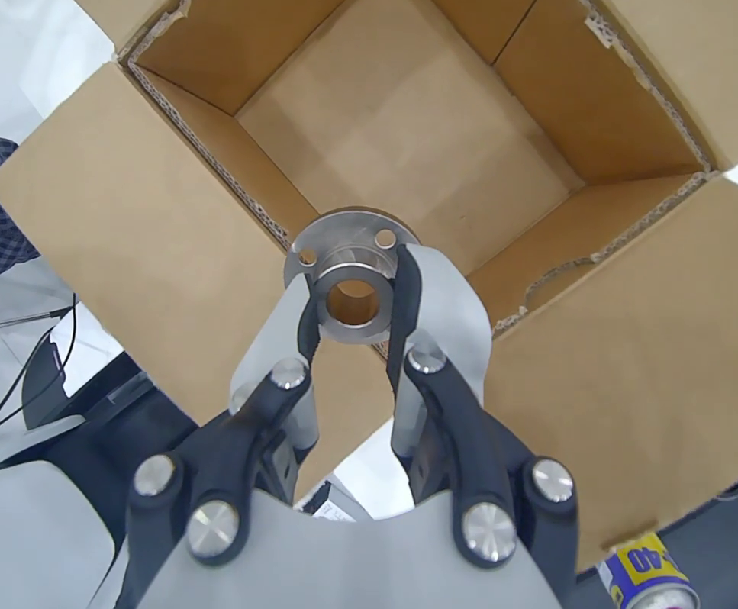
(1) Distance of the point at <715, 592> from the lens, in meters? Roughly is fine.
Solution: 0.70 m
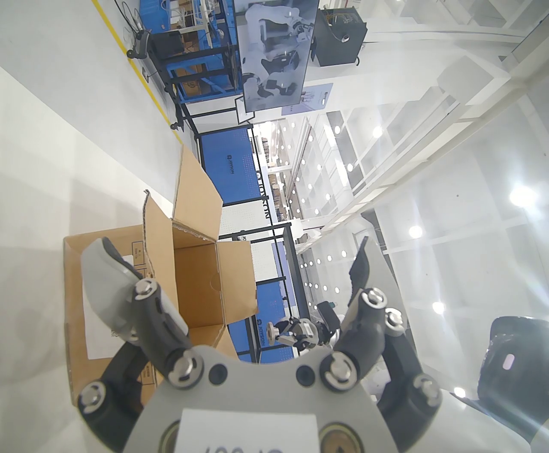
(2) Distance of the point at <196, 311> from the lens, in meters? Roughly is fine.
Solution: 0.55 m
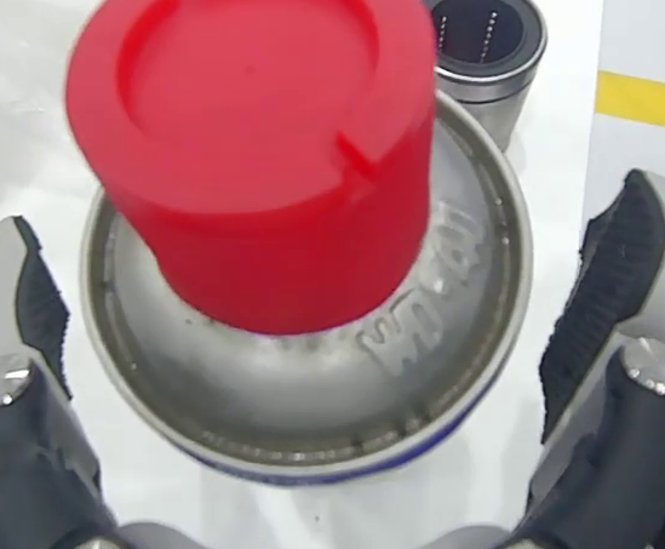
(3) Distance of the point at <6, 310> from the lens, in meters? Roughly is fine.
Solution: 0.09 m
